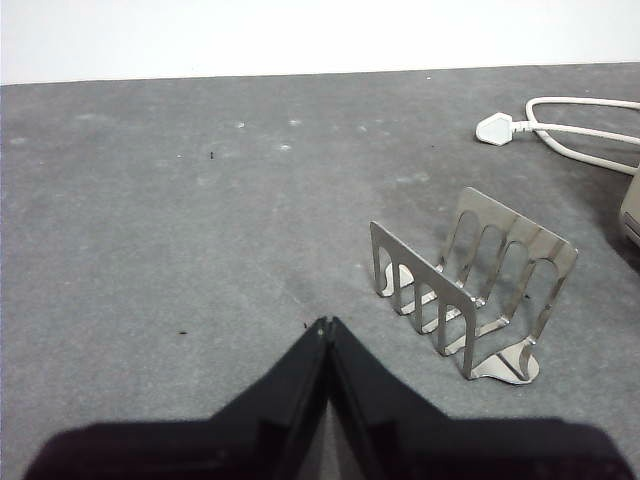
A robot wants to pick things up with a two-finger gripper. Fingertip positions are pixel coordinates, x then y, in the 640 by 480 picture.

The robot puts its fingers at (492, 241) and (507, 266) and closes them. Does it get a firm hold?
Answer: No

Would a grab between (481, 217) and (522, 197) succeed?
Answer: No

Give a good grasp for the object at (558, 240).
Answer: [[484, 259], [514, 247]]

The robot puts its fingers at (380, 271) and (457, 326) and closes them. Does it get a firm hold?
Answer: No

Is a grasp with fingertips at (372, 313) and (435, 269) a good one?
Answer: Yes

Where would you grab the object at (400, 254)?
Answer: [[412, 345], [487, 309]]

